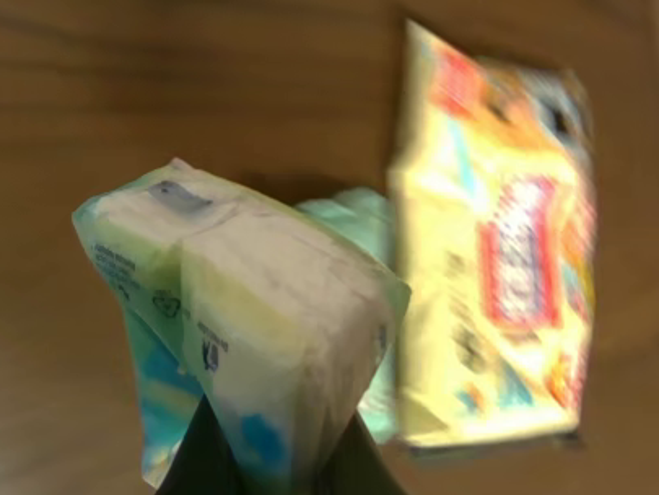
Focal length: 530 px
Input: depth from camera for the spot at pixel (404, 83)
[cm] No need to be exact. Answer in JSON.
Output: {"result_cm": 30}
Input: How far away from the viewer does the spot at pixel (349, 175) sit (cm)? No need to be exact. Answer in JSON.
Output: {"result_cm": 28}
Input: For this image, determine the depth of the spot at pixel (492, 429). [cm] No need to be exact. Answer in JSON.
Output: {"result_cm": 27}
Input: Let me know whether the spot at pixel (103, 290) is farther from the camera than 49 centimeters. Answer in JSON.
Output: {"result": false}
